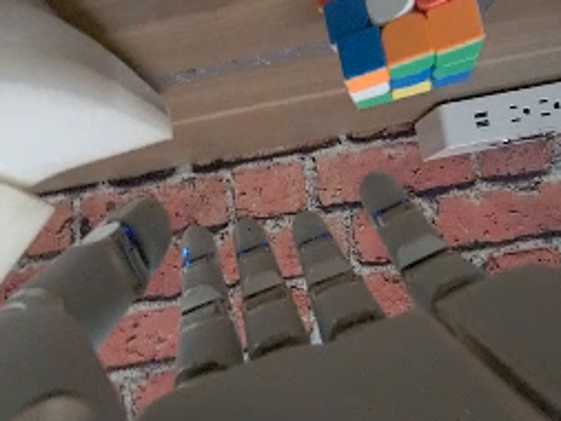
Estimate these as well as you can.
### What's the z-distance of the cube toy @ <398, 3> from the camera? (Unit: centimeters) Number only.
21.6

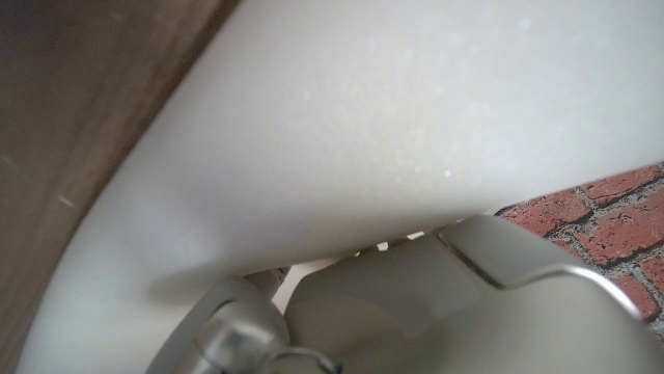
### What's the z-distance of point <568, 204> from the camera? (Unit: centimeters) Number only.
33.5

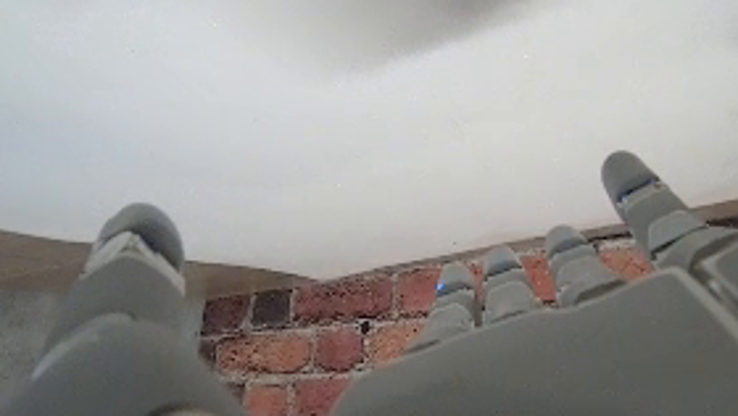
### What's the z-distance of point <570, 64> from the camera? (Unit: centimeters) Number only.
28.9

